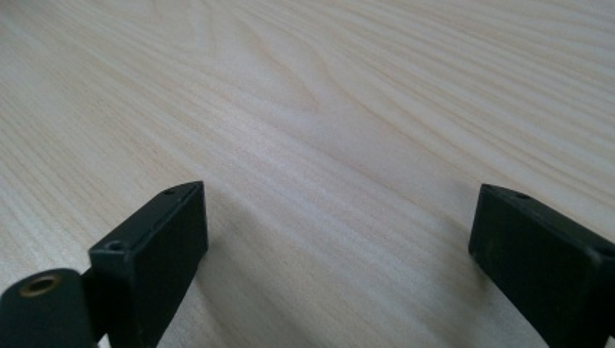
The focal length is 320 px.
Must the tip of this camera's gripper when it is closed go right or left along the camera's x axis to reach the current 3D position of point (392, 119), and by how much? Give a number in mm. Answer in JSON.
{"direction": "right", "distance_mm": 25}

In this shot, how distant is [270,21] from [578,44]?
144mm

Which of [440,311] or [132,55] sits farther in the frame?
[132,55]

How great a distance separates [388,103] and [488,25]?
7.3 centimetres

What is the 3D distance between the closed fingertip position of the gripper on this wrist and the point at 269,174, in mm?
23

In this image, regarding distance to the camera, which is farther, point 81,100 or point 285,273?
point 81,100

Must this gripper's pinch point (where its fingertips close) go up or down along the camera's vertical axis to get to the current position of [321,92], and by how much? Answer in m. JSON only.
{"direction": "up", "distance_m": 0.041}

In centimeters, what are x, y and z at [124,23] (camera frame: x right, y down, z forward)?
(-8.9, -7.3, 15.3)

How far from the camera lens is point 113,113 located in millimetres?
126

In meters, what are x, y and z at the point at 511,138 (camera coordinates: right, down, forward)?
(0.078, -0.014, 0.120)

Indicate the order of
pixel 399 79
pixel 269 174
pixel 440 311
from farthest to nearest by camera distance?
pixel 399 79 > pixel 269 174 > pixel 440 311

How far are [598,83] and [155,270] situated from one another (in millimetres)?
179

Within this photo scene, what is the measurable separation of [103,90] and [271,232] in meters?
0.097

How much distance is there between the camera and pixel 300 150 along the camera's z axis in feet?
0.386

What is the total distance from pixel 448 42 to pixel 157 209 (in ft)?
0.469

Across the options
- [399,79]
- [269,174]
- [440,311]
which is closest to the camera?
[440,311]

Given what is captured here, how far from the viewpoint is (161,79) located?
0.135m

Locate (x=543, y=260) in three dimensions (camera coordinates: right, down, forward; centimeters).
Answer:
(4.9, 1.8, 6.5)

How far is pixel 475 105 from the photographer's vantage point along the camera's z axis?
5.04 inches

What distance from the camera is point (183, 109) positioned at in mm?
127

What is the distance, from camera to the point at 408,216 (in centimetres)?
10.5

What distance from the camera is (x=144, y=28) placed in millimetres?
151

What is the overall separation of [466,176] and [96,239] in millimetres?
127

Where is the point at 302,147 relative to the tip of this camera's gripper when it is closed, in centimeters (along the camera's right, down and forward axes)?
(-1.1, -1.6, 0.6)

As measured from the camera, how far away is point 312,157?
0.381 feet

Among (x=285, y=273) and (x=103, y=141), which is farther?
(x=103, y=141)

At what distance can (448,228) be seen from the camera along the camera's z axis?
10.3cm
